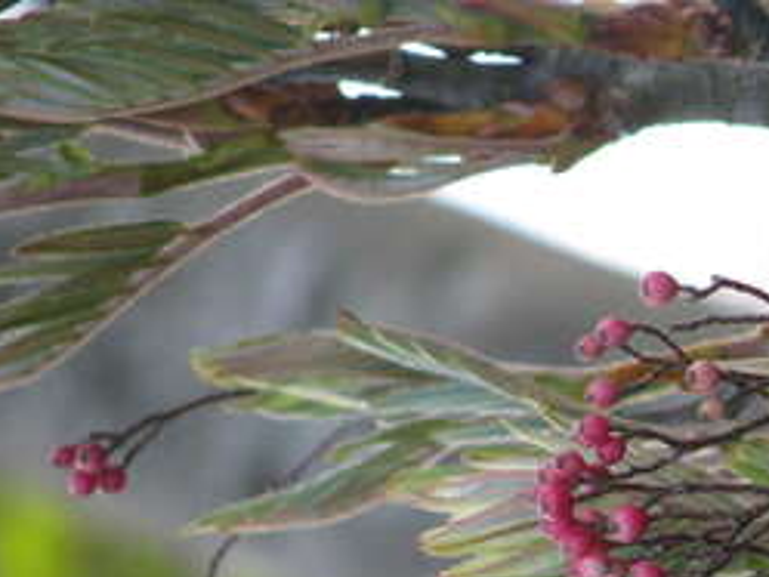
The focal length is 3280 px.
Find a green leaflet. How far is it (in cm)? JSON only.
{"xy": [319, 495], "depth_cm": 52.3}
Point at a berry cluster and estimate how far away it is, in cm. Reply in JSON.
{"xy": [616, 544], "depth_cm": 46.1}
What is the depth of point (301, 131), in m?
0.481
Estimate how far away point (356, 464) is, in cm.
52.5
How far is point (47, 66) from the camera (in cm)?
47.0
